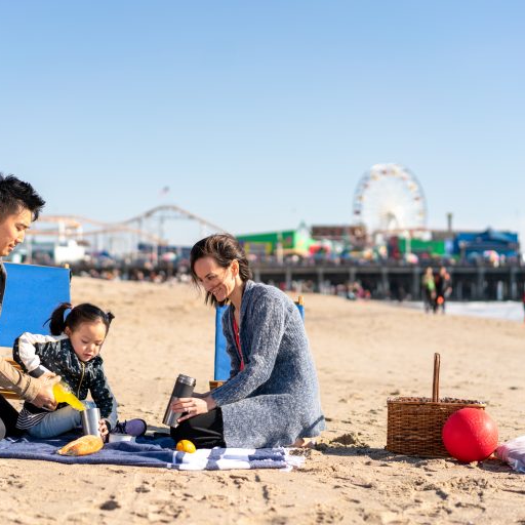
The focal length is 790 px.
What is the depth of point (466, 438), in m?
3.723
